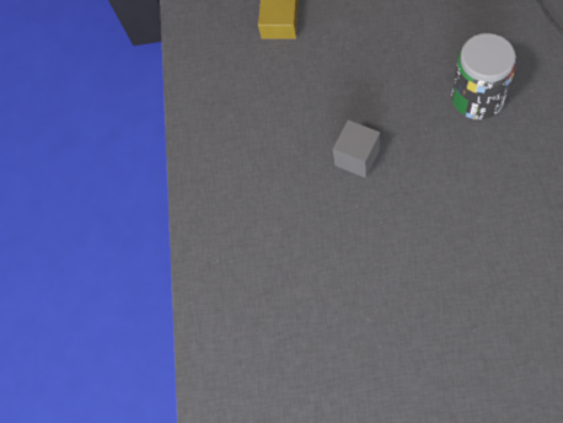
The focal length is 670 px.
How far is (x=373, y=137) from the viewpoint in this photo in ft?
3.112

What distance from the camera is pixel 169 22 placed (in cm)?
114.3

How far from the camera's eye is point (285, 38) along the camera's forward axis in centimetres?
110.0

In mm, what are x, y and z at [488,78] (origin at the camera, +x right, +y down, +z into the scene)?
(286, -184, 894)

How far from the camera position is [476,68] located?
0.899 meters

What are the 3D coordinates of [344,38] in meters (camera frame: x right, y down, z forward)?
(0.105, -0.286, 1.085)

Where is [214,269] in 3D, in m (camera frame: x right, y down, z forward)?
(-0.093, 0.081, 0.963)

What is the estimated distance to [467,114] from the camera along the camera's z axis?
99.0 centimetres

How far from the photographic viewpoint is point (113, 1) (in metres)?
2.089

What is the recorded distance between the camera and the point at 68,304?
1.978 meters

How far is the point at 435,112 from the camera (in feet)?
3.320

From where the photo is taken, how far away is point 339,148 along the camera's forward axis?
3.112ft
